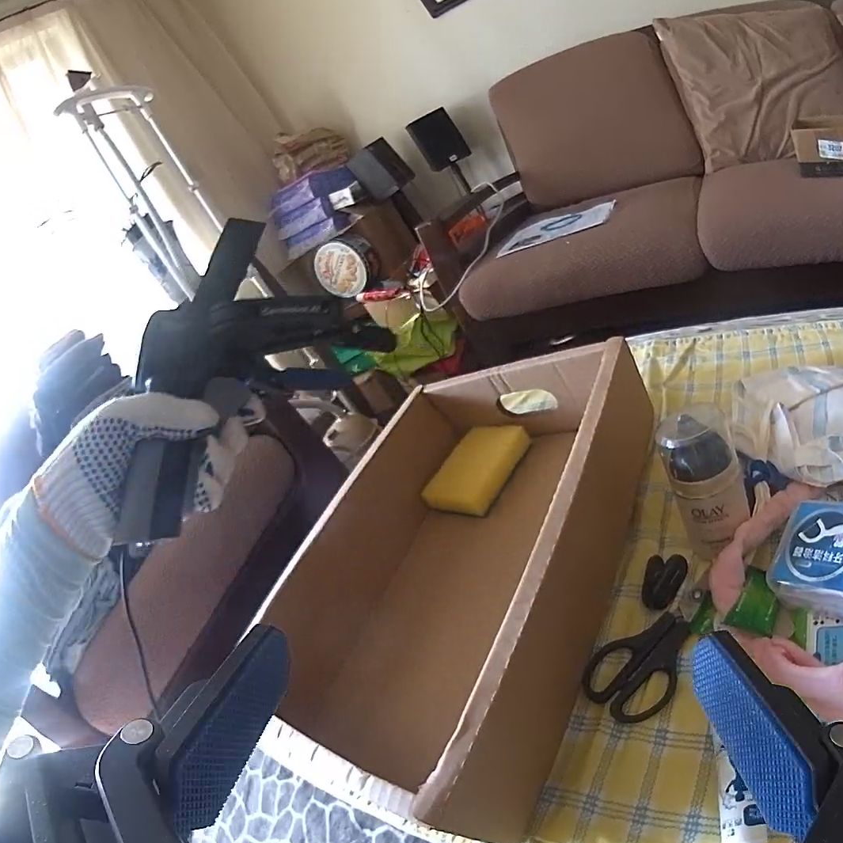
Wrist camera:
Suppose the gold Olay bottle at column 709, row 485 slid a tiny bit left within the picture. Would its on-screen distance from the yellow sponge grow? no
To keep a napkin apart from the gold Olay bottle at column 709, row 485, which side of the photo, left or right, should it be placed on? left
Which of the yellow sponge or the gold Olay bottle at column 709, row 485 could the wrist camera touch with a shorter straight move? the gold Olay bottle
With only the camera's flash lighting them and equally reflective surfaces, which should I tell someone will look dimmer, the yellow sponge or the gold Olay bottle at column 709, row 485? the yellow sponge
